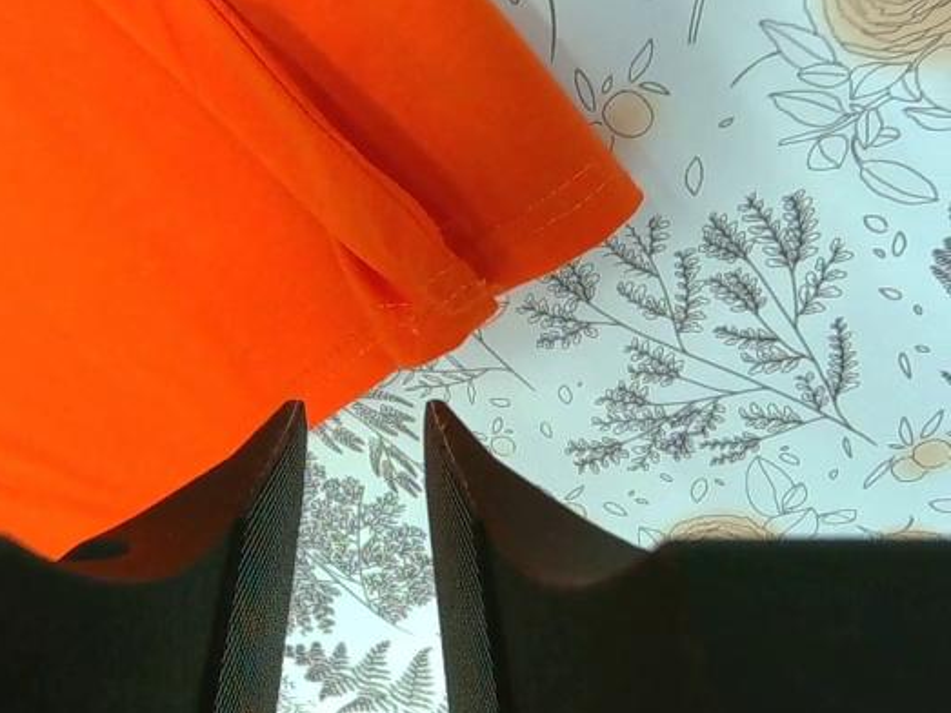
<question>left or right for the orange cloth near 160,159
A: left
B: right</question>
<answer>A</answer>
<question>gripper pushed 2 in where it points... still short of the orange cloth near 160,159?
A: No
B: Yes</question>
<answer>B</answer>
